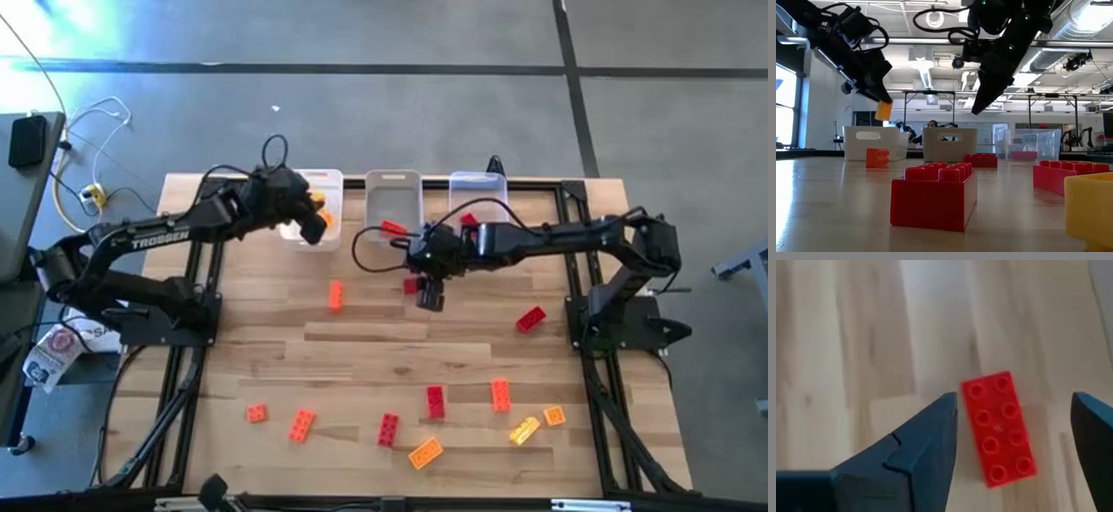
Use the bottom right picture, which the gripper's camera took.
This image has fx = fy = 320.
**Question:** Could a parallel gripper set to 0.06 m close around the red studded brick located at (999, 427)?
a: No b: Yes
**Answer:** b: Yes

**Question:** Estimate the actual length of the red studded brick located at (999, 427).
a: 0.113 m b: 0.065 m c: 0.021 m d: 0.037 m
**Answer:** b: 0.065 m

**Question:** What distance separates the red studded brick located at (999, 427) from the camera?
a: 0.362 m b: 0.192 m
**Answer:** b: 0.192 m

